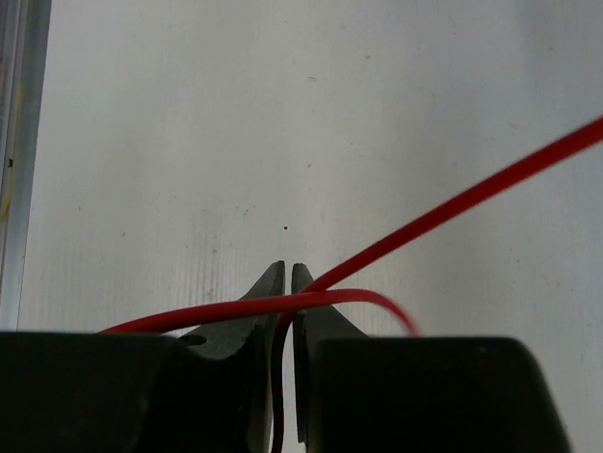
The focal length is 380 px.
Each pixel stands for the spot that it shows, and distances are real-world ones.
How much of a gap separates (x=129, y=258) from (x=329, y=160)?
156mm

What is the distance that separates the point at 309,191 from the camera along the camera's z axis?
26.6 centimetres

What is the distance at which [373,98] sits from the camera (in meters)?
0.277

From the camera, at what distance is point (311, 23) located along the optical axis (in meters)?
0.287

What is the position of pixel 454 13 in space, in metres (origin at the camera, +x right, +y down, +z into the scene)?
(0.117, -0.162, 0.286)

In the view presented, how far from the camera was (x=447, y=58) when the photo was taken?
280 millimetres

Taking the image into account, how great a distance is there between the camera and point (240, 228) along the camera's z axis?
26.3 cm

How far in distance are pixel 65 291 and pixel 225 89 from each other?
7.18 inches

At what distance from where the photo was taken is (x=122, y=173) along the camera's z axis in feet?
0.889

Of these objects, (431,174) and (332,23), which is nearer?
(431,174)

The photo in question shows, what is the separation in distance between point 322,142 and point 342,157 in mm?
18

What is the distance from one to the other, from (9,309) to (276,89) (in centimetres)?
24.4

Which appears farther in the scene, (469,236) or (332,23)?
(332,23)

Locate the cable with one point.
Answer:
(477, 195)

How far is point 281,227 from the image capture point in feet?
0.861

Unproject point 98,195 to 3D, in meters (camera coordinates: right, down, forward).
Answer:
(-0.145, -0.022, 0.269)

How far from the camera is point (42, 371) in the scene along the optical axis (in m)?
0.036
